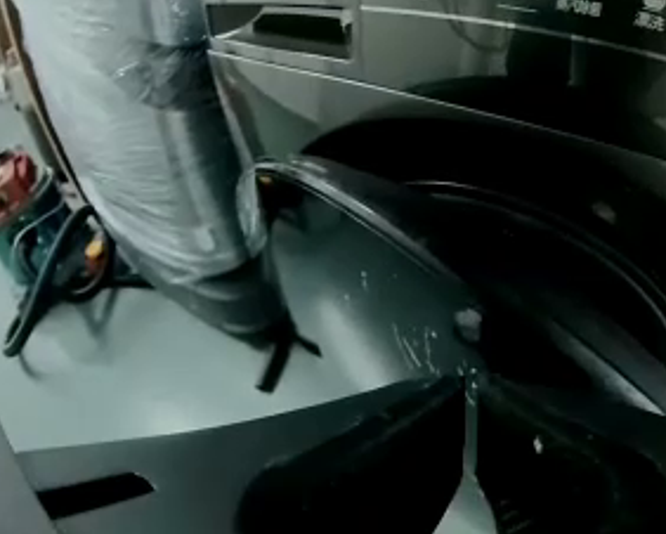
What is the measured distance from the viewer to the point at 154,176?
62.4 cm

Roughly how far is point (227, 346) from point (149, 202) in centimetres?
42.2

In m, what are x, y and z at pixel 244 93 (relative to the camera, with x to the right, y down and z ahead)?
(-0.082, -0.142, 0.293)

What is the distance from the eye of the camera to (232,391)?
0.875m

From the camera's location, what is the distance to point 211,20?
27.2 cm

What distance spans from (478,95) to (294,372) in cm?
81.4

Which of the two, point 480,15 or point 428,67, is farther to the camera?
point 428,67

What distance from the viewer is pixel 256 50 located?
246mm

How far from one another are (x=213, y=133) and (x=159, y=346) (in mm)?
639

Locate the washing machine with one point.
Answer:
(643, 29)

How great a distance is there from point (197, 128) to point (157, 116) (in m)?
0.066

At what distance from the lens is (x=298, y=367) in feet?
2.859

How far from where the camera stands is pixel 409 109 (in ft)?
0.558

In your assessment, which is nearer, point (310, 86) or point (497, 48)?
point (497, 48)

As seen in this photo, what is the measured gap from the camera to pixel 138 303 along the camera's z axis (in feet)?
3.650

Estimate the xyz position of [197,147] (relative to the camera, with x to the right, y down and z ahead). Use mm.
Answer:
(-236, -190, 603)

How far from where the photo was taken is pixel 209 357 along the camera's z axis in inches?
37.17

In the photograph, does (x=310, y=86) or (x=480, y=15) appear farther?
(x=310, y=86)
